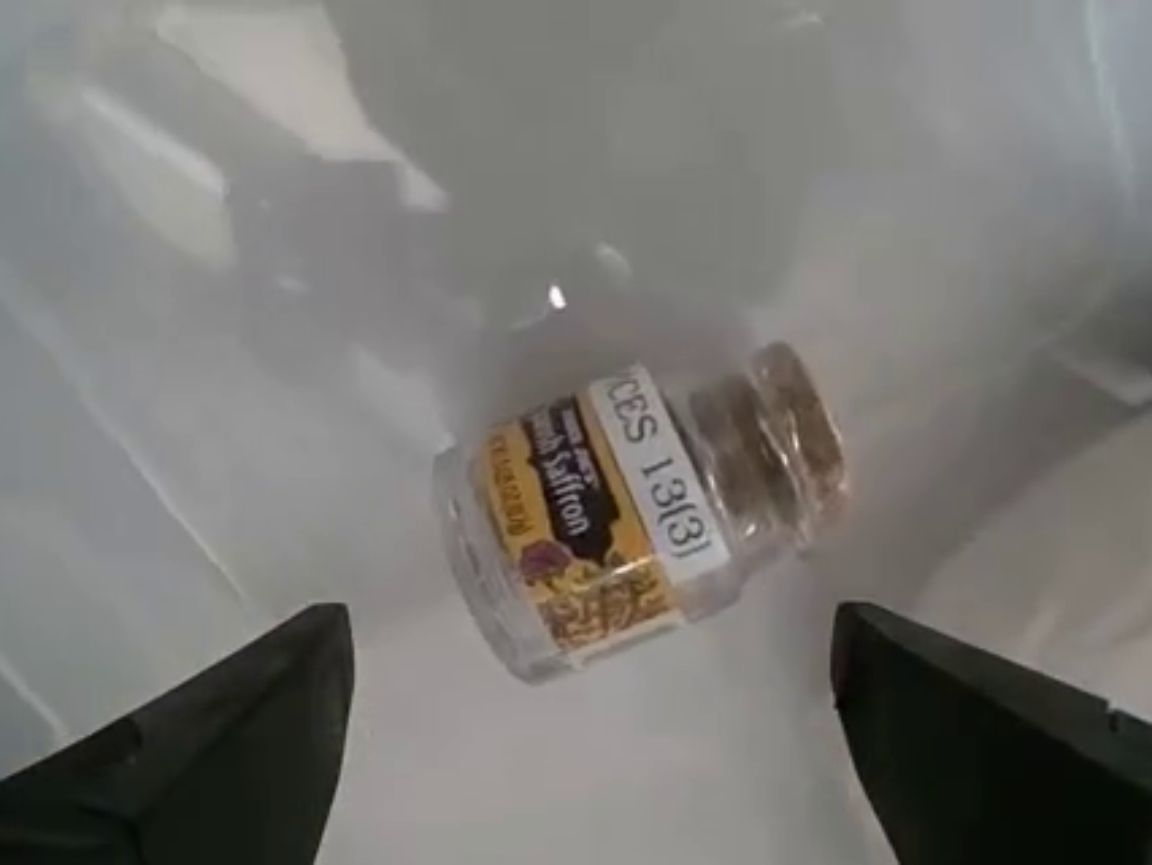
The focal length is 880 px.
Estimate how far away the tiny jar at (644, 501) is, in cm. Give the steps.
Real span ~ 3.7 cm
Endpoints: (597, 383), (693, 621)
Apparent span = sqrt((693 - 597)**2 + (621 - 383)**2) = 257 px
Depth = focal length * real span / apparent span = 880 * 3.7 / 257 = 12.7 cm
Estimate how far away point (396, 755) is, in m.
0.191
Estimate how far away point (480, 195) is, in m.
0.139
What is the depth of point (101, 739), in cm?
7.1
